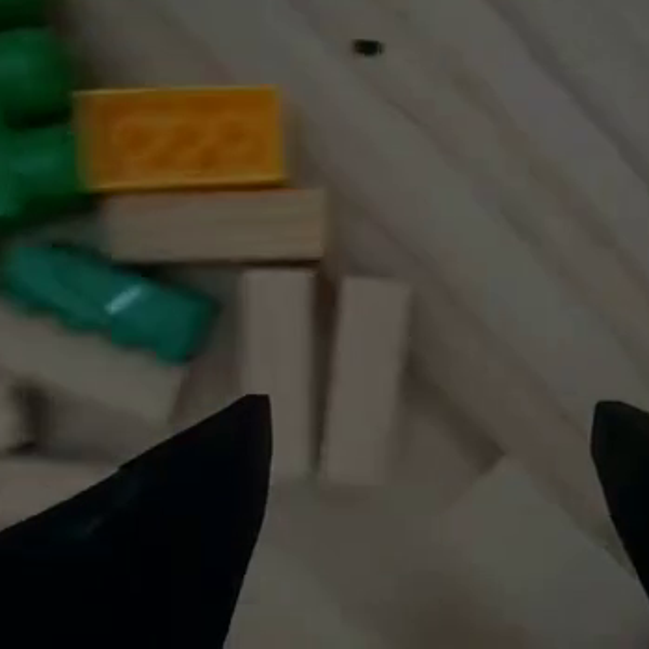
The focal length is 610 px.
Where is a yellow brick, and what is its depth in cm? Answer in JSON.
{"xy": [181, 136], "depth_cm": 19.2}
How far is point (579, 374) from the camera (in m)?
0.24
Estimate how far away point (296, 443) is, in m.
0.22
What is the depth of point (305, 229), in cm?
20.8
